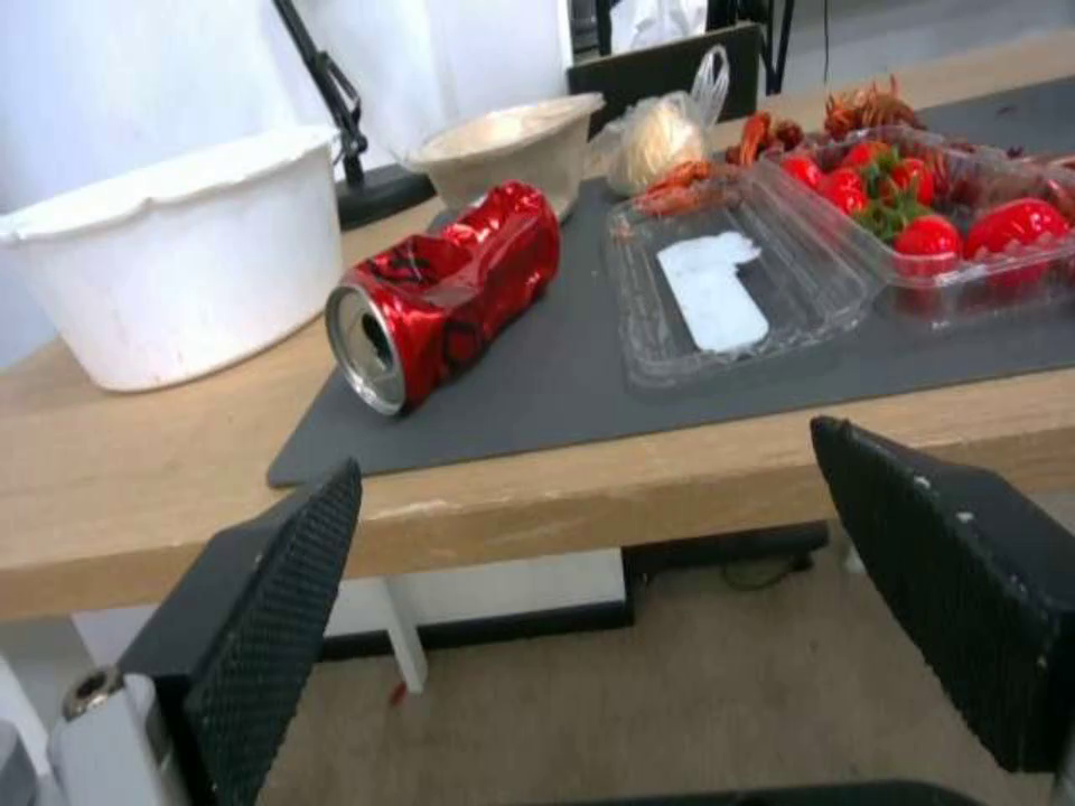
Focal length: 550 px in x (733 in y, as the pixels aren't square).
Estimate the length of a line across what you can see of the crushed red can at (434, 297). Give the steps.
Physical size ~ 13.7 cm
Edges: (342, 367), (551, 210)
Apparent size = sqrt((551 - 342)**2 + (367 - 210)**2) = 261 px
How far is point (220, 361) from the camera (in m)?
0.37
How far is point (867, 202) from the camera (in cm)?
30.4
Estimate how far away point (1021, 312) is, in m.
0.23
